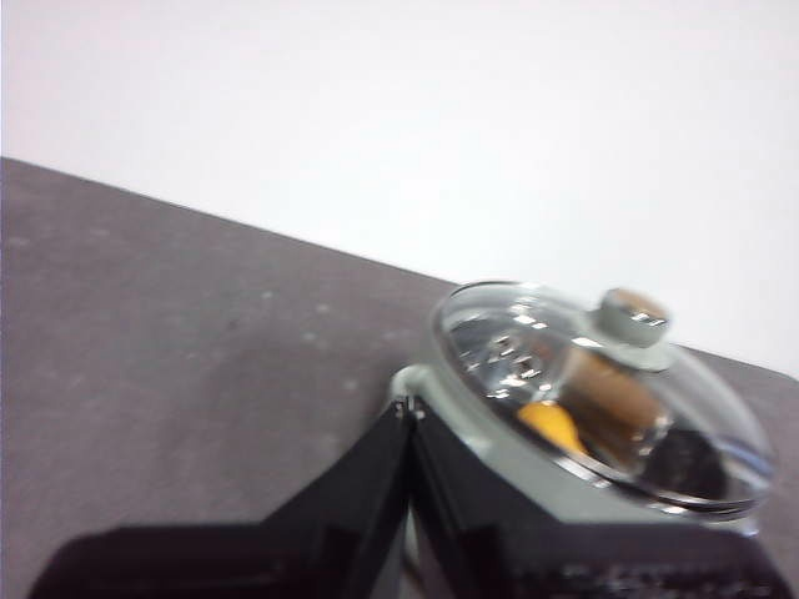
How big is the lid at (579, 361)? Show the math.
Actual size ≈ 23.9 cm
Edge pixels: (477, 284), (761, 499)
Size in the image = √((761 - 477)² + (499 - 284)²) = 356 px
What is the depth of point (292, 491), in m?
0.391
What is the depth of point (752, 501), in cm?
32.6
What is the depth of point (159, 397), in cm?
42.7
